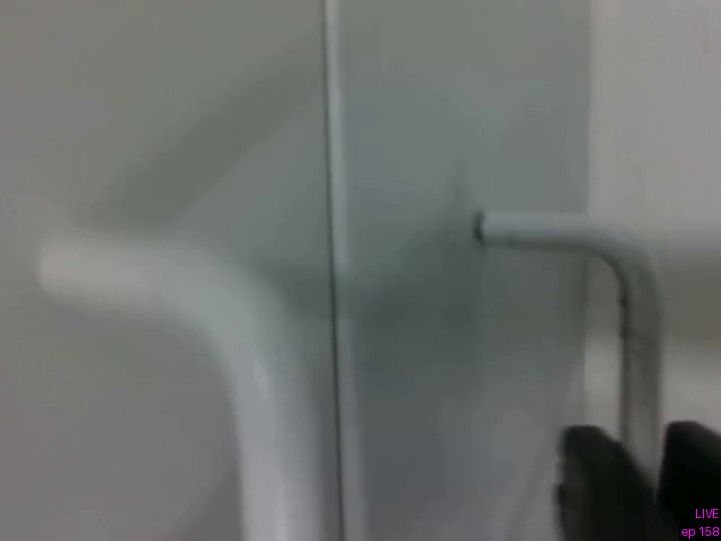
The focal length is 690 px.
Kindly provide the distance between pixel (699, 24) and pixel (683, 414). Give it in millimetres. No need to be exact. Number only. 81
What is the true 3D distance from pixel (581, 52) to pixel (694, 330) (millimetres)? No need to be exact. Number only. 64
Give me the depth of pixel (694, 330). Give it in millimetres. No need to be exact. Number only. 147
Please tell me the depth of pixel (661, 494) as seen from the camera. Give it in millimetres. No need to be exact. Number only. 116
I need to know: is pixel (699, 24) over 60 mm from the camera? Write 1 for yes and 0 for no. 1
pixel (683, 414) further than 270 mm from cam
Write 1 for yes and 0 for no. 0
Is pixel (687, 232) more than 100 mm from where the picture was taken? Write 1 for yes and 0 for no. 1
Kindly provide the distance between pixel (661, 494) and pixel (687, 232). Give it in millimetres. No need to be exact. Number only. 57
